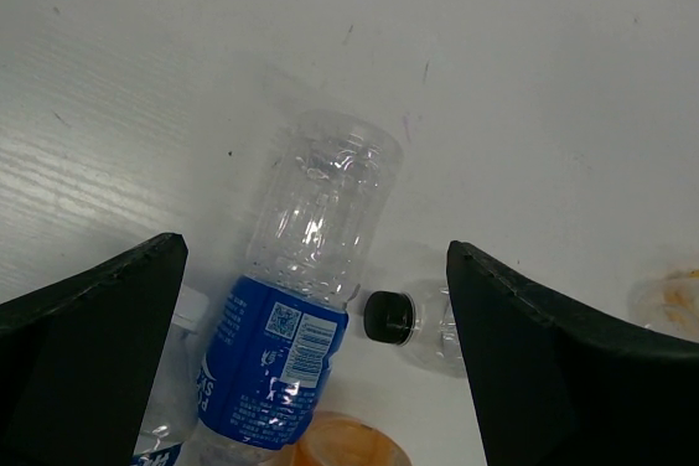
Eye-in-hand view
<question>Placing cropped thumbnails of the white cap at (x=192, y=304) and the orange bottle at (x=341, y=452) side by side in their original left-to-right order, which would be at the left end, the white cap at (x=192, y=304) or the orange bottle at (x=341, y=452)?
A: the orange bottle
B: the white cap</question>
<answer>B</answer>
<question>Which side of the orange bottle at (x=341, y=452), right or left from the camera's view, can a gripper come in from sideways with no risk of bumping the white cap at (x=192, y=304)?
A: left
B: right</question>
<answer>B</answer>
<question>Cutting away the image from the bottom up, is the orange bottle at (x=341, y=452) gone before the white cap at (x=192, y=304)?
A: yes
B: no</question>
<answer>A</answer>
